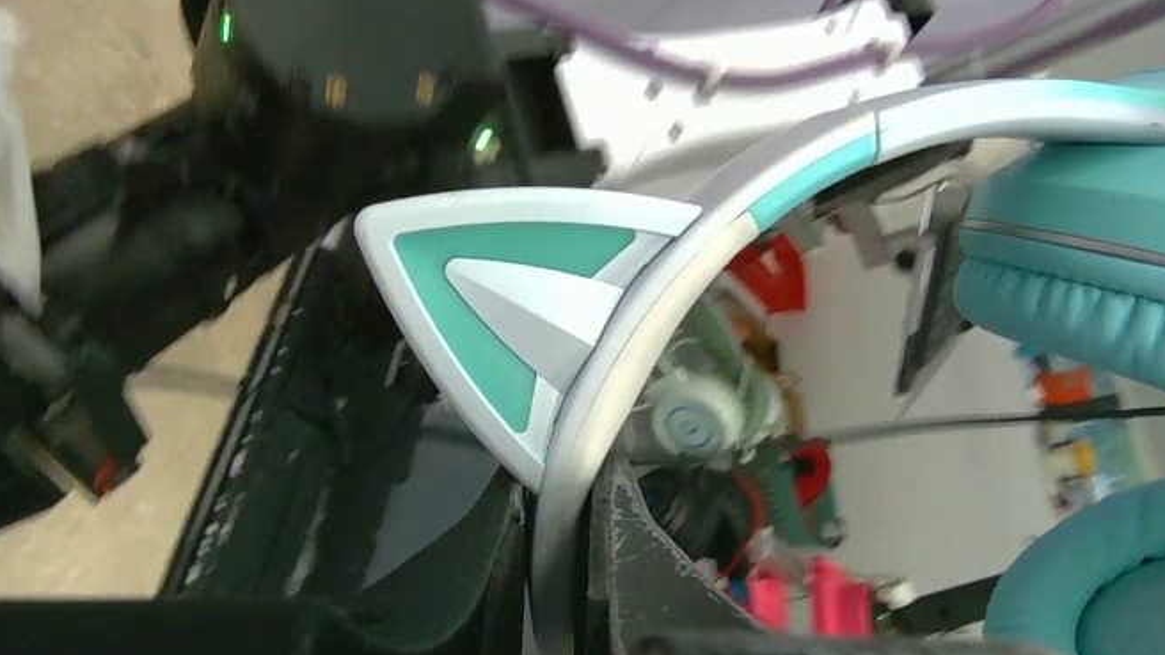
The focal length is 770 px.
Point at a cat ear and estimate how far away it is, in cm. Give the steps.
Position in the image: (510, 309)
Endpoints: (373, 206), (598, 338)
Apparent size = √((598 − 373)² + (338 − 206)²) = 261 px
Physical size ≈ 4.0 cm
Distance = focal length × physical size / apparent size = 770 × 4.0 / 261 = 11.8 cm
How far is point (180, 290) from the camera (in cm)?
21.1
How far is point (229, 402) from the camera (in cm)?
48.0
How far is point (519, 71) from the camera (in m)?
0.281
